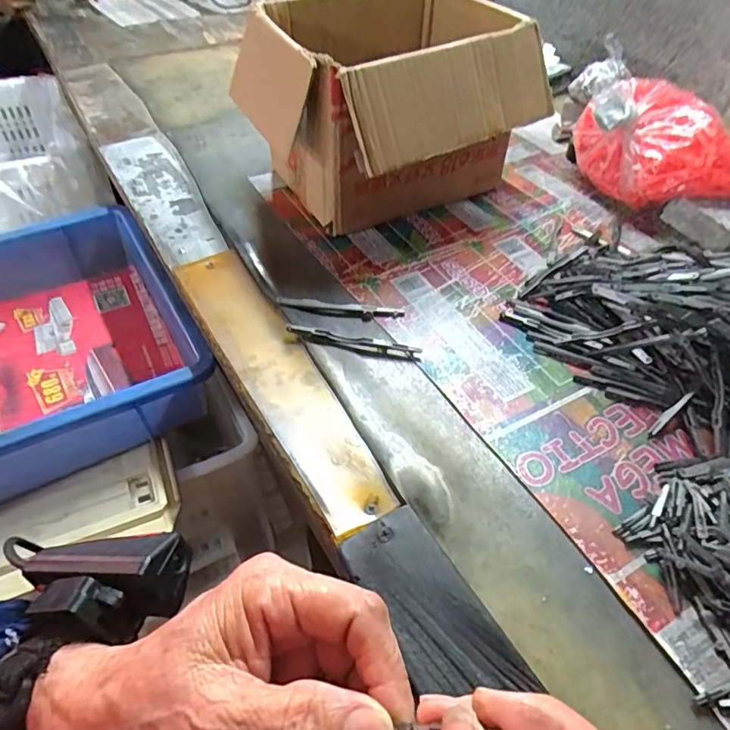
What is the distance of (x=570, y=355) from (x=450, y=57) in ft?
0.828

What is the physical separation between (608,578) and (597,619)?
24 mm

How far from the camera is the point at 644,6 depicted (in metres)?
0.626

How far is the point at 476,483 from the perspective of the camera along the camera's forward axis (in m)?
0.318

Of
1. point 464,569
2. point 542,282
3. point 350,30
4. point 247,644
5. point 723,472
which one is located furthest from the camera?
point 350,30

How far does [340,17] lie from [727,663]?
0.574 m

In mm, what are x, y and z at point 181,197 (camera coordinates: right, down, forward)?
(-187, -171, 529)

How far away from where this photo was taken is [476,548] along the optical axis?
0.954 ft

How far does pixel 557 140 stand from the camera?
0.634 m

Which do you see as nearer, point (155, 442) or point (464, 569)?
point (464, 569)

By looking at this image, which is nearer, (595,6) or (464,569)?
(464,569)

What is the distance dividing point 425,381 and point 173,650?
0.241m

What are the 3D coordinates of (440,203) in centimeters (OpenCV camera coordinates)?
(7.7, -16.4, 52.7)

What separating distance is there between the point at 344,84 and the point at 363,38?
0.210 m

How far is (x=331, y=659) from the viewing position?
7.31 inches

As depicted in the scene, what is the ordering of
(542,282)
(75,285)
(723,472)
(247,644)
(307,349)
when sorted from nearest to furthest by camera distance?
(247,644), (723,472), (307,349), (542,282), (75,285)

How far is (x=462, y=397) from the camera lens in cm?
36.4

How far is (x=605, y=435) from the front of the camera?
1.132 feet

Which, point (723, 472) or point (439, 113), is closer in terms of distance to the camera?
point (723, 472)

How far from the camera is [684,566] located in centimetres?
27.2

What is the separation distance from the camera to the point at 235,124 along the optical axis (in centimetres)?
64.0

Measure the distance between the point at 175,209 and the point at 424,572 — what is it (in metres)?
0.423

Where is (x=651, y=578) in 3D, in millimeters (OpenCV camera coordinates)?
(155, 115, 280)
